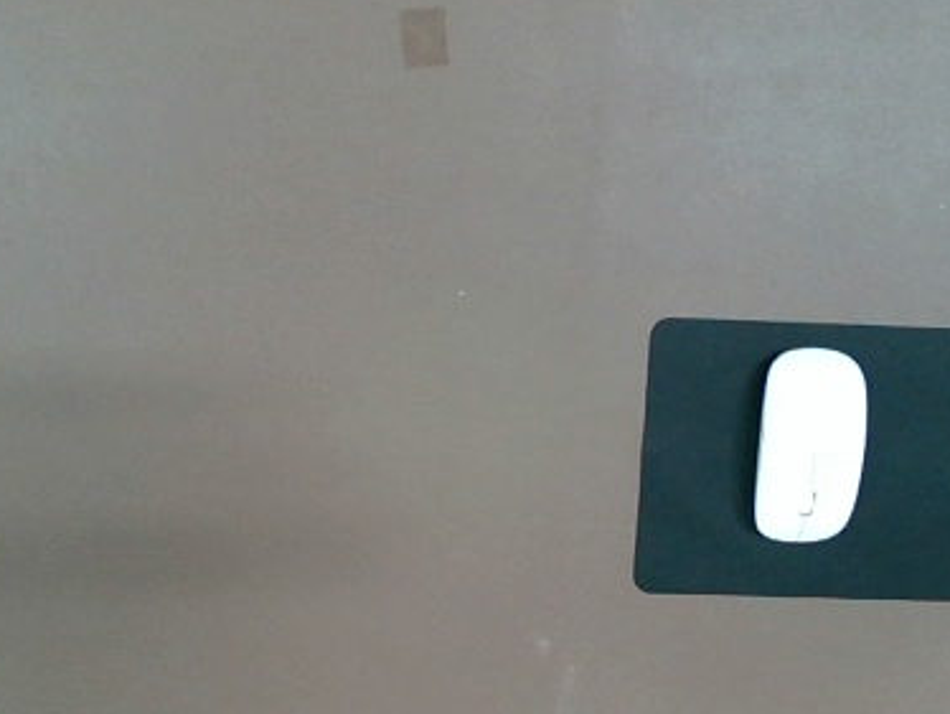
Q: What is the longest dimension of the white oval mouse near column 811, row 443 in centimeters?
A: 11cm
Q: I need the width of the white oval mouse near column 811, row 443. [centimeters]
A: 6cm
